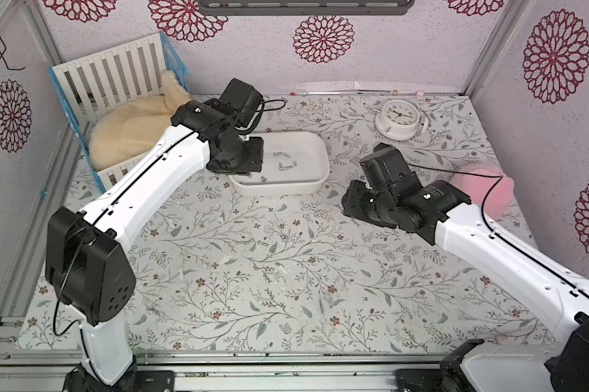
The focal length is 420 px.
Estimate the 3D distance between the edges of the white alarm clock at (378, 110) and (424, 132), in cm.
13.6
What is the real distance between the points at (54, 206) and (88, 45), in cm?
42.8
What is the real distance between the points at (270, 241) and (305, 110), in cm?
42.5
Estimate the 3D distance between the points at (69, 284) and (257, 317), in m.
0.463
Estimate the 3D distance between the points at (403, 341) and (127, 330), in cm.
54.4
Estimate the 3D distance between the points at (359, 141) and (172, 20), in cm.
59.4
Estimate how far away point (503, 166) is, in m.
1.062
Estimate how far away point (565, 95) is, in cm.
90.7
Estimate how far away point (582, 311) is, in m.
0.425
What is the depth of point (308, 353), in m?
0.814
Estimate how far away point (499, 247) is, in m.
0.500
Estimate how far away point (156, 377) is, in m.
0.767
